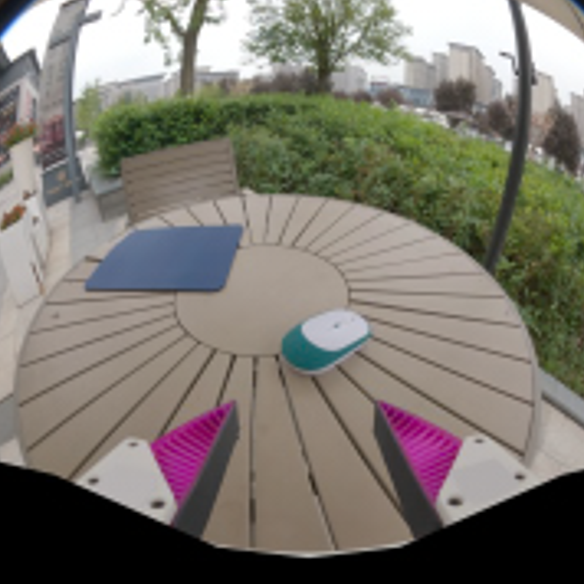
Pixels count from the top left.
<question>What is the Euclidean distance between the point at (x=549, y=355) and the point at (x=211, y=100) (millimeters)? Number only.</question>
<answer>4069</answer>
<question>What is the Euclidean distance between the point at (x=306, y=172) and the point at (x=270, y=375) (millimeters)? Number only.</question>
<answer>2256</answer>
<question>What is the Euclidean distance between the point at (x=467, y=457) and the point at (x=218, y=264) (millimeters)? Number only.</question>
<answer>410</answer>
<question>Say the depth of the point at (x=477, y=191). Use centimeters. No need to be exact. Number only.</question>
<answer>126</answer>
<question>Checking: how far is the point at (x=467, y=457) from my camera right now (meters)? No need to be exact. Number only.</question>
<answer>0.08</answer>
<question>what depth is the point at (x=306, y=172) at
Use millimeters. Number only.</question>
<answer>2252</answer>
